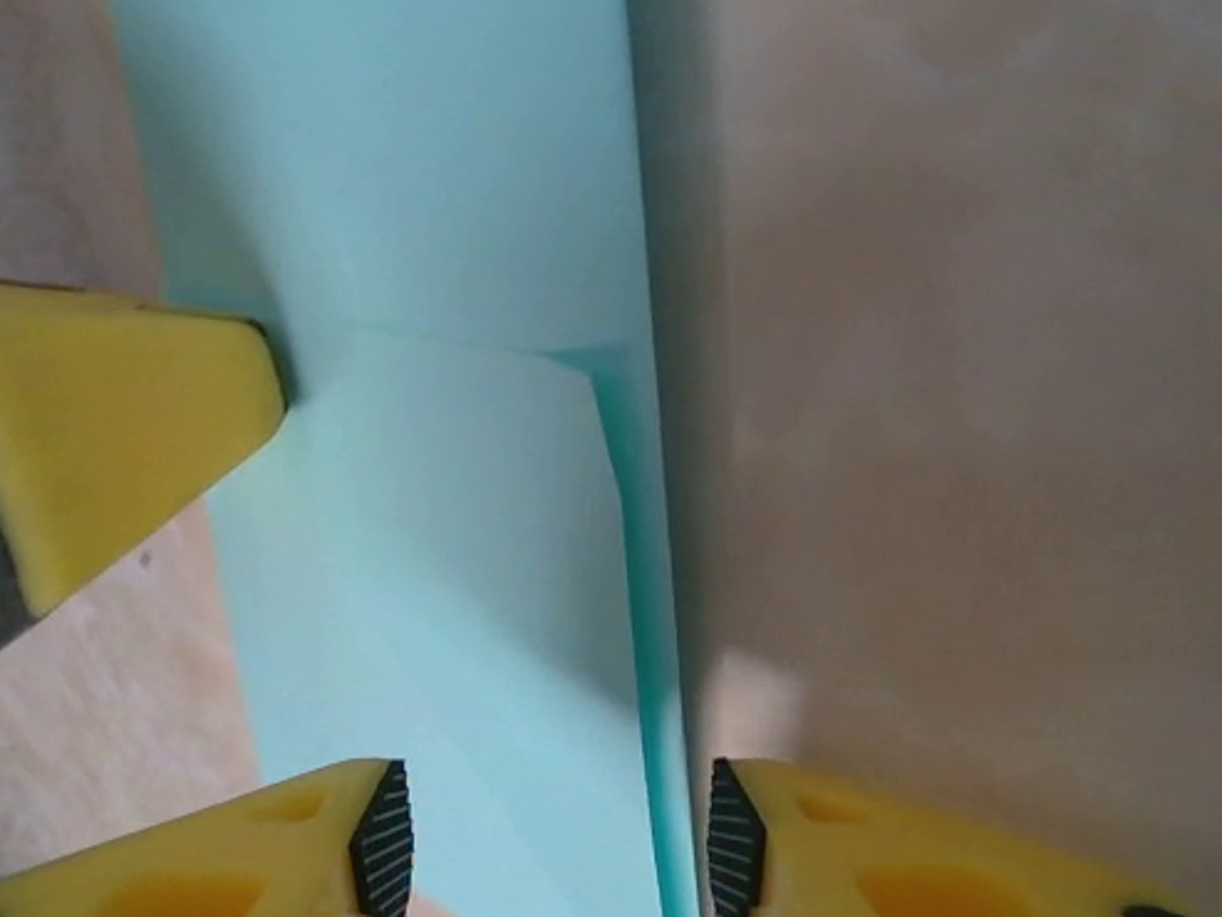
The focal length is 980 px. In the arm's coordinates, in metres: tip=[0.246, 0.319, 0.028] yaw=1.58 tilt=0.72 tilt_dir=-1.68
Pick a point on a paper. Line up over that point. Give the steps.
Paper: at (370, 28)
Spot straight below the gripper: (670, 715)
Gap right in the image ≈ -0.041 m
Gap up in the image ≈ 0.070 m
Image right, in the arm's axes = (cos(yaw), sin(yaw)) = (cos(1.58), sin(1.58)) = (-0.009, 1.000)
Image up, in the arm's axes = (-sin(yaw), cos(yaw)) = (-1.000, -0.009)
Move = gap right * image right + gap up * image up = -0.041 * (-0.009, 1.000) + 0.070 * (-1.000, -0.009) = (-0.070, -0.042) m
New position = tip + move = (0.246, 0.319) + (-0.070, -0.042) = (0.176, 0.277) m
Distance to move = sqrt((-0.070)^2 + (-0.042)^2) = 0.082 m
Lined up already (within 0.02 m)? 0.082 >= 0.02, so no
